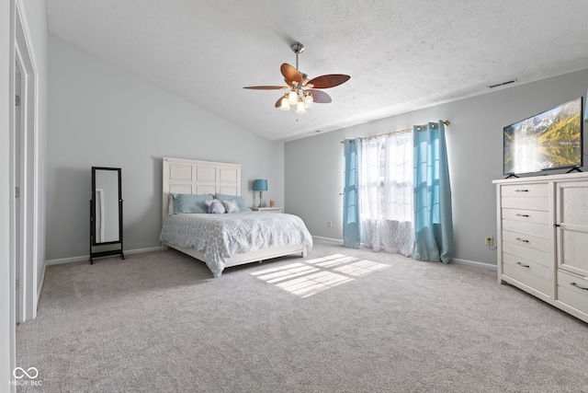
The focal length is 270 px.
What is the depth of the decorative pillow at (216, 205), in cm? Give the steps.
Edge pixels: (205, 206), (224, 206)
Actual size ≈ 31.4 cm
Apparent size = 224 - 205 = 19 px
Depth = focal length · actual size / apparent size = 270 · 31.4 / 19 = 446.2 cm
